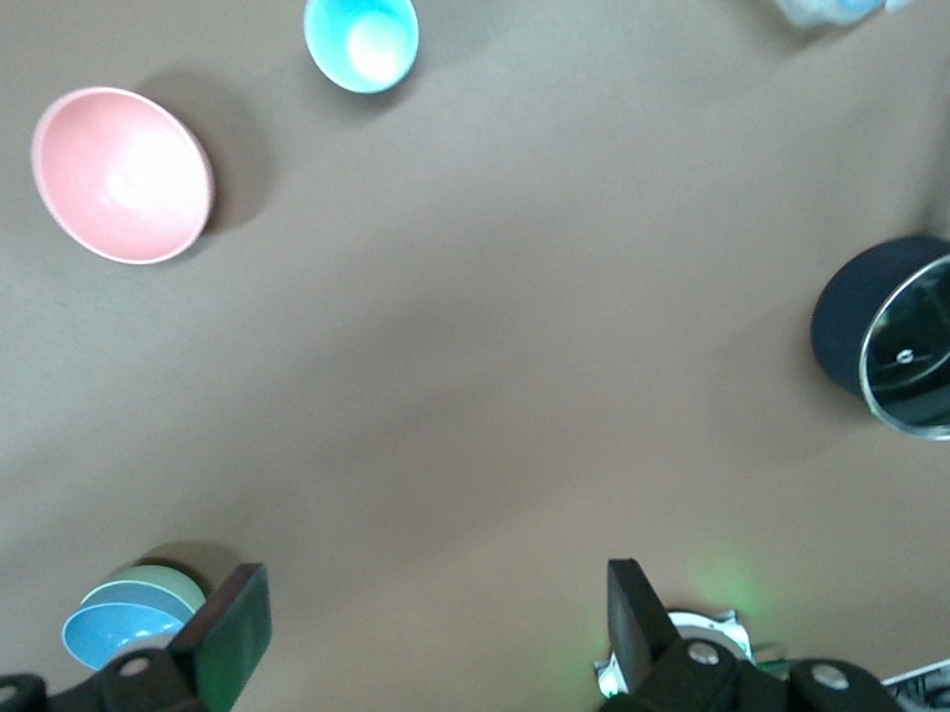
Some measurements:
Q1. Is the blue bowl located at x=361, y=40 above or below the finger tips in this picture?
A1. The blue bowl located at x=361, y=40 appears above the finger tips in the picture.

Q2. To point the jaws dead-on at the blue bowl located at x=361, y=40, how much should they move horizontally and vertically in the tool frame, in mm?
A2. It's 81mm left and 280mm up.

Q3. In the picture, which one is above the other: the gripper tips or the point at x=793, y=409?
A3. The point at x=793, y=409 appears above the gripper tips in the picture.

